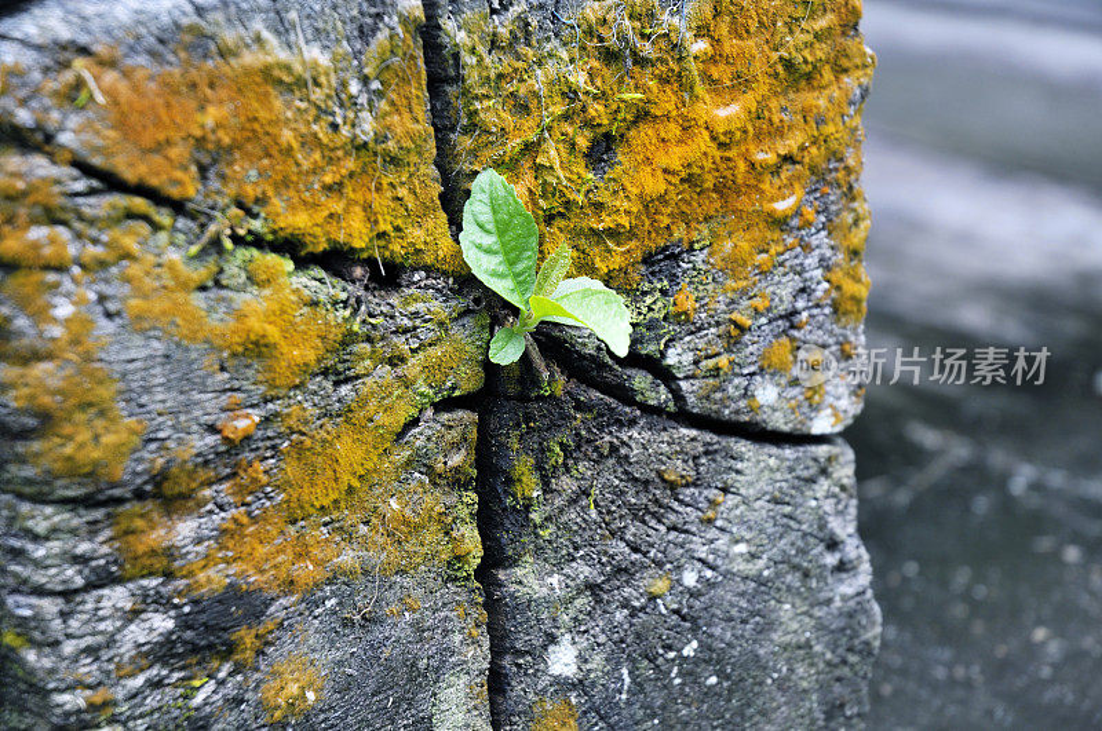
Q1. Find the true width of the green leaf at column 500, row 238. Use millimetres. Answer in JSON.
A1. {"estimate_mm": 18}

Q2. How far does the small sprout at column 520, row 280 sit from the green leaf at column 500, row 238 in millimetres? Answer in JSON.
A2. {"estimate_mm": 11}

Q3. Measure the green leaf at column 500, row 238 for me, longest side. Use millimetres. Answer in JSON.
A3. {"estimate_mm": 33}

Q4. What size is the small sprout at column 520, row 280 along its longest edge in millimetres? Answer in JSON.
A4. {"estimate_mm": 50}

